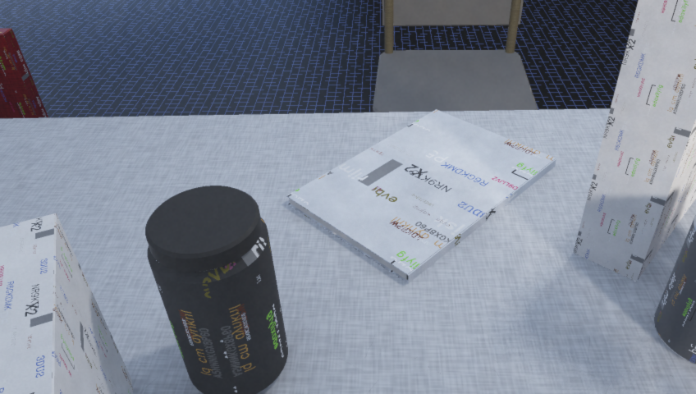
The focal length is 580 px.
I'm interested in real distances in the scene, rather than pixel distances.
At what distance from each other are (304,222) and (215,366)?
219 mm

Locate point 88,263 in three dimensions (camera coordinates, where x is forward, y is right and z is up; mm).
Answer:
(557, -252, -64)

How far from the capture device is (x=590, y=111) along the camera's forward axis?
0.744m

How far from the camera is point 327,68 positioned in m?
2.855

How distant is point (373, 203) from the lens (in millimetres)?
592

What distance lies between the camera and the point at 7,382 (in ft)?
0.823

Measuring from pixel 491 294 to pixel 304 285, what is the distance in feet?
0.541

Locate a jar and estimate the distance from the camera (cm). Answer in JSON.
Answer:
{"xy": [219, 288], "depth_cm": 35.5}

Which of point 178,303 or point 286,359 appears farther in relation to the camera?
point 286,359

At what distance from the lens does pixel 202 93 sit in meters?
2.703

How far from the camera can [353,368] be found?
0.447 meters

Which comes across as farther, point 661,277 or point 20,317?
point 661,277

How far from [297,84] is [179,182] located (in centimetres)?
213.1

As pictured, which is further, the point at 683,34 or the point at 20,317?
the point at 683,34

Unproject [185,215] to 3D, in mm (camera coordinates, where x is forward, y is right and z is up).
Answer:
(371, -104, -12)

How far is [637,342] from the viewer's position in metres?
0.454

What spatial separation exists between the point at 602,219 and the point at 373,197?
0.220m

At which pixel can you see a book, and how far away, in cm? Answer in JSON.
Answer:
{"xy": [420, 190], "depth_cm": 60.6}

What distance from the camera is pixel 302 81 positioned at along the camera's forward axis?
2751 mm
